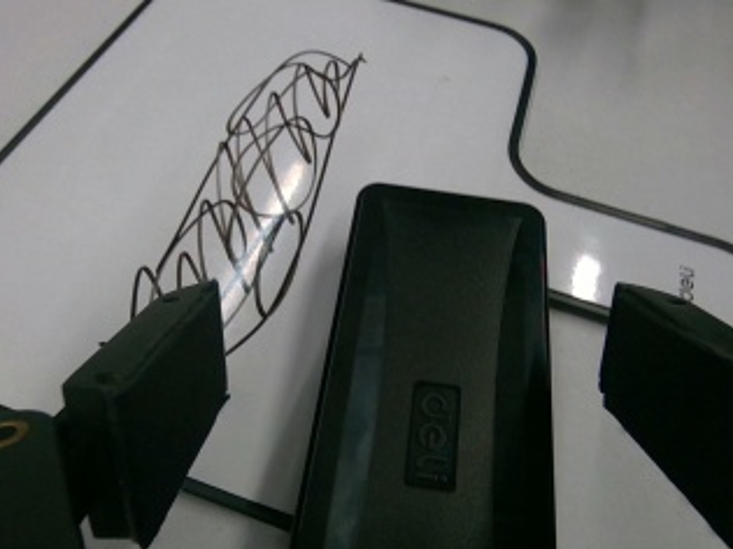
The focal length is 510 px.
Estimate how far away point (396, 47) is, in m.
0.203
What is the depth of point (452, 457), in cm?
9.9
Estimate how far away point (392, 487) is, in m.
0.096
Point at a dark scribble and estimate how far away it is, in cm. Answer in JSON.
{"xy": [266, 198], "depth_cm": 16.2}
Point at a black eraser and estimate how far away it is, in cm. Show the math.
Position in the image: (436, 373)
Endpoints: (324, 371), (550, 371)
Size in the image = 550 - 324 = 226 px
Physical size ≈ 4.9 cm
Distance from the camera = focal length × physical size / size in the image = 510 × 4.9 / 226 = 11.1 cm
